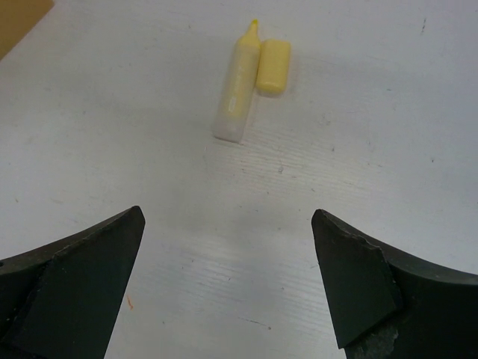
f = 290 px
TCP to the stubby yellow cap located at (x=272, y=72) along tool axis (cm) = 13.4
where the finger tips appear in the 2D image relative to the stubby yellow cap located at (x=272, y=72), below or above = below
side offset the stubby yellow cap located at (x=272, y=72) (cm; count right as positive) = 3.2
